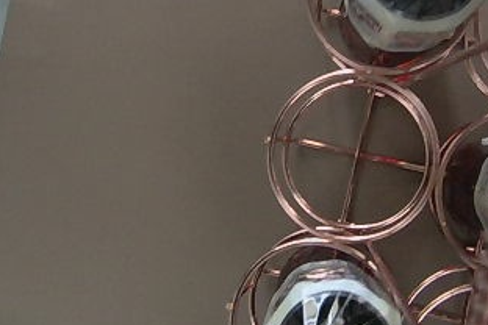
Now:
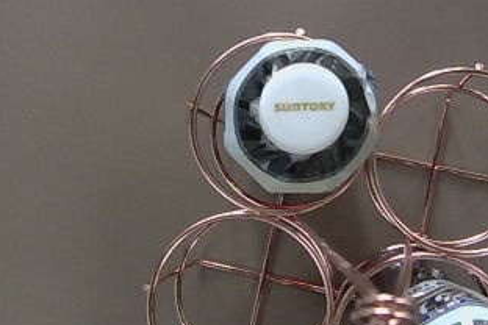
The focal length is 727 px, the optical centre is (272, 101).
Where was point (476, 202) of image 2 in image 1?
out of view
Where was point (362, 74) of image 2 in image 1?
out of view
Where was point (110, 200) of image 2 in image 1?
[215, 84]
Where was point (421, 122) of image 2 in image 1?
out of view
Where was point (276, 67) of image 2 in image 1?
out of view
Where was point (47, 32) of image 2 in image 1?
out of view
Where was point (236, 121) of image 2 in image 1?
out of view
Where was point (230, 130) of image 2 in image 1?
out of view
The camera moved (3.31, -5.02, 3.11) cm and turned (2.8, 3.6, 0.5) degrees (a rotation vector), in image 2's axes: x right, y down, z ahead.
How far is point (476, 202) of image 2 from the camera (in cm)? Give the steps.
In image 1: out of view, so can't triangulate
Depth by eye ≈ 44.4 cm
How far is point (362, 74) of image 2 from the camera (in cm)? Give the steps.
In image 1: out of view, so can't triangulate
Depth by eye ≈ 28.8 cm
